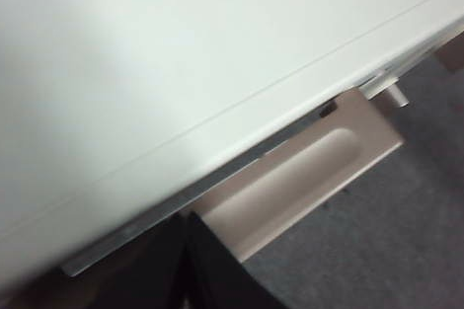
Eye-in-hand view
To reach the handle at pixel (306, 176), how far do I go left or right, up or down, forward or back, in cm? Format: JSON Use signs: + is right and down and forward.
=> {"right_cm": 3.7, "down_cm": -0.4, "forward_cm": 2.1}
